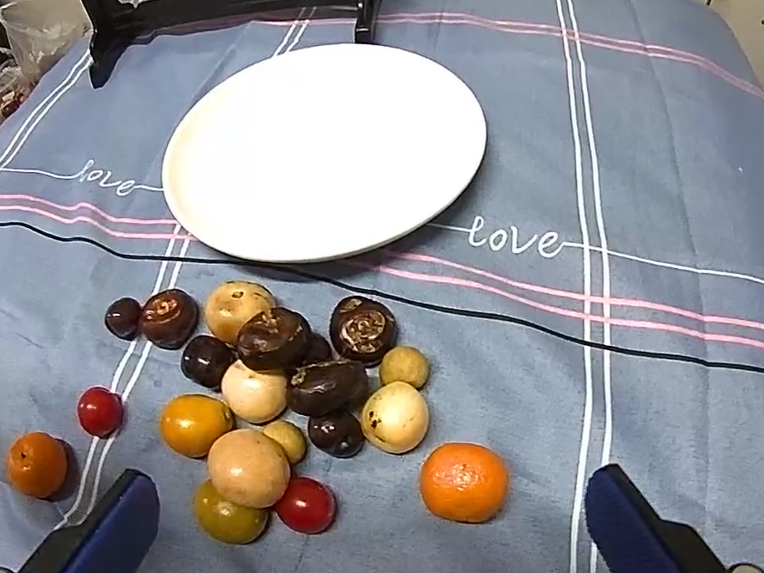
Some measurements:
After swapping the fruits with the big orange at pixel (x=464, y=481), is the fruits on the left or right side of the big orange at pixel (x=464, y=481), as seen by the camera?
1) right 2) left
-> 1
Packing a shelf left to right in the order shown in the photo, does the big orange at pixel (x=464, y=481) go in before or after the fruits?
1) before 2) after
-> 2
